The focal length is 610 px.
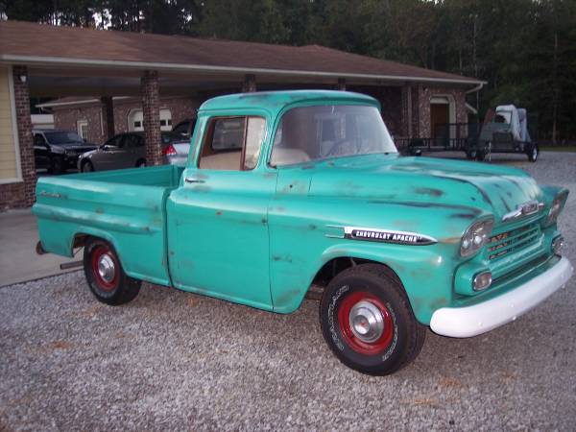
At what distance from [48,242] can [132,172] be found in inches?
48.9

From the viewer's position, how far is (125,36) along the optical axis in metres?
19.3

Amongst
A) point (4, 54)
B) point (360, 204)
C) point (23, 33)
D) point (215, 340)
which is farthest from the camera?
point (23, 33)

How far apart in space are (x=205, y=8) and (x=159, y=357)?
59.3 metres

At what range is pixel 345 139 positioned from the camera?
5.25 metres

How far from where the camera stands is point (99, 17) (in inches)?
2361

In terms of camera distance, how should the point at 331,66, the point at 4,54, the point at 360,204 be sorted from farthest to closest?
1. the point at 331,66
2. the point at 4,54
3. the point at 360,204

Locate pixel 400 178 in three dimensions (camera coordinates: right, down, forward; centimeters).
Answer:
(82, -28, 442)

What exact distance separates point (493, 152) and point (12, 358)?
780 inches

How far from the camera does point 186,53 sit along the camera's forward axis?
18203 millimetres

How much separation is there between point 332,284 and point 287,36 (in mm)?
52308

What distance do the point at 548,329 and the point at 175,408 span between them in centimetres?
319

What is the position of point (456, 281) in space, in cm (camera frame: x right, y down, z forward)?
(108, 42, 390)

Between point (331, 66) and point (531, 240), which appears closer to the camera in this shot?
point (531, 240)

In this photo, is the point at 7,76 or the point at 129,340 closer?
the point at 129,340

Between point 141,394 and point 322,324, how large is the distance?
1.38 meters

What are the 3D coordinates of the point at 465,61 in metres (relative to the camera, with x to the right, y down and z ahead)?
(13.74, -11.96, 47.12)

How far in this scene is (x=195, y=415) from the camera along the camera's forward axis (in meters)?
3.92

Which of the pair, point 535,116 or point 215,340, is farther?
point 535,116

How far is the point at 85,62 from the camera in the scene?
14.0 meters

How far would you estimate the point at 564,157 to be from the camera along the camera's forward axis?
80.6 ft

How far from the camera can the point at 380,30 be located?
4988 centimetres

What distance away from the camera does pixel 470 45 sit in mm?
45812
